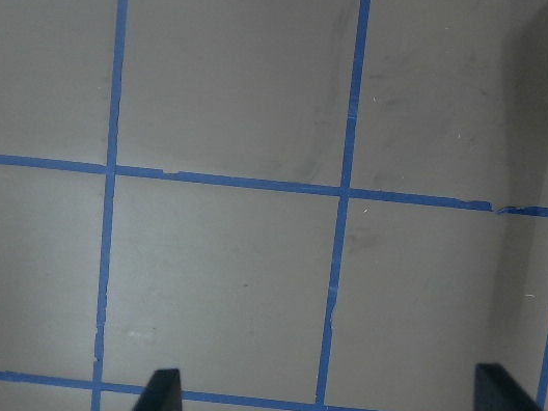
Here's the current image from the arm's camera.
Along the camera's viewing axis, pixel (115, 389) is 21.3 inches out.
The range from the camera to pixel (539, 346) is 20.0 inches.
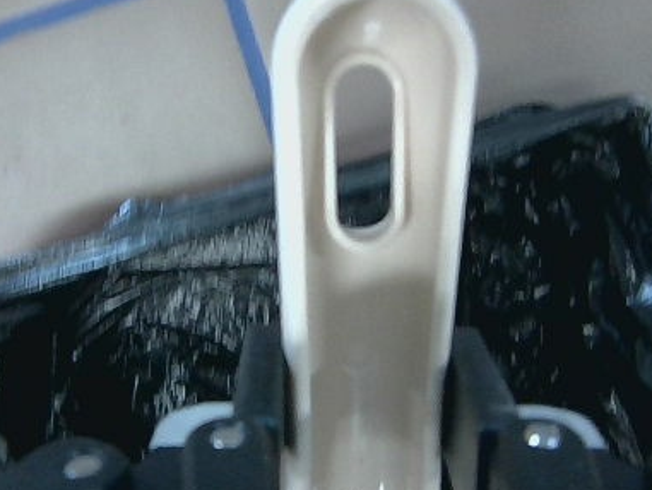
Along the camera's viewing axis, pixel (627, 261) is 15.6 inches out.
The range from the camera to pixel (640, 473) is 4.4 inches.
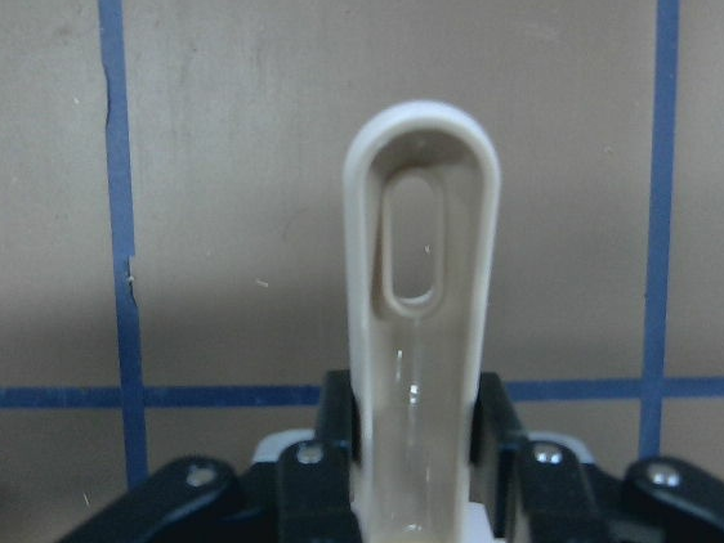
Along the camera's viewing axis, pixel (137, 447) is 10.8 inches out.
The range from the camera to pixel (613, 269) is 10.6 inches.
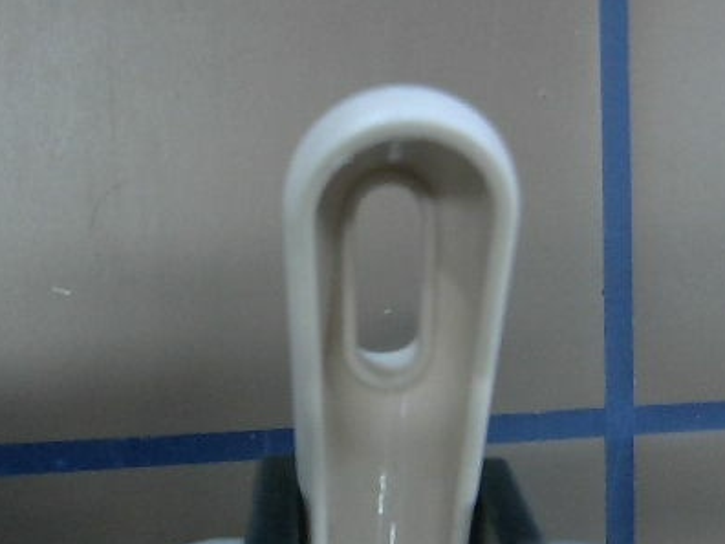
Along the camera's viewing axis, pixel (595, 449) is 11.3 inches out.
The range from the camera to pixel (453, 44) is 11.0 inches.
